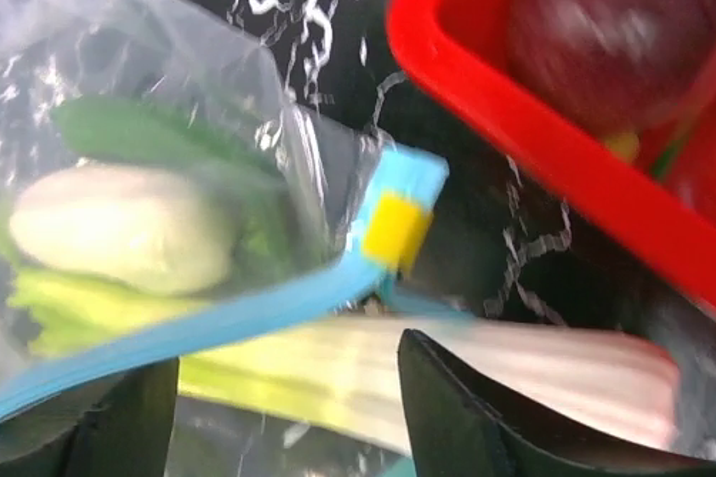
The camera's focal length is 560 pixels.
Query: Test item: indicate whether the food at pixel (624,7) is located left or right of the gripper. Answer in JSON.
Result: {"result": "right"}
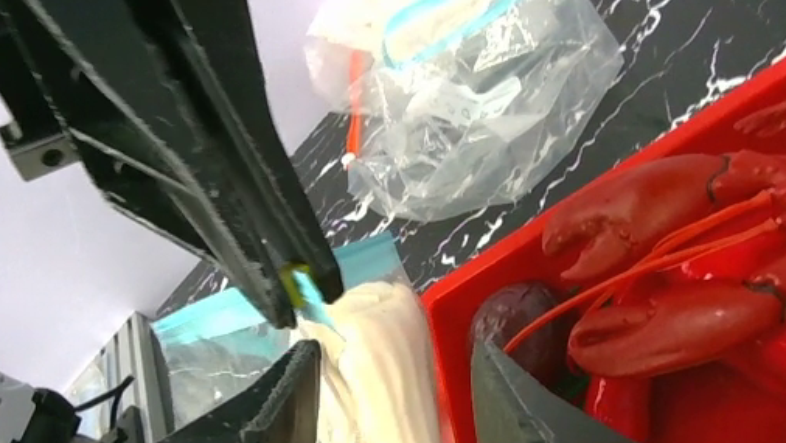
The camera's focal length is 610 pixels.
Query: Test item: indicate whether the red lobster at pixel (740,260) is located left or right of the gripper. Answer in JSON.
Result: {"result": "right"}
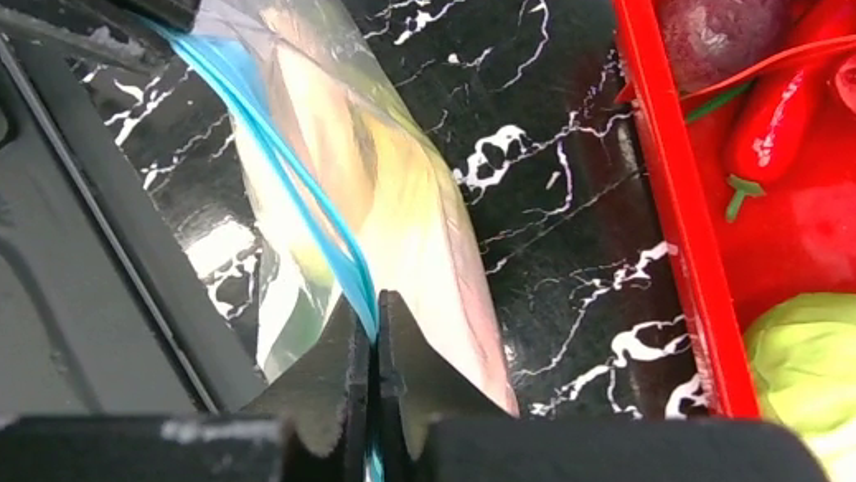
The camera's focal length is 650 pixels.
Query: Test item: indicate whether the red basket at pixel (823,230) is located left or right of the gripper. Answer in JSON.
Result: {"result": "right"}
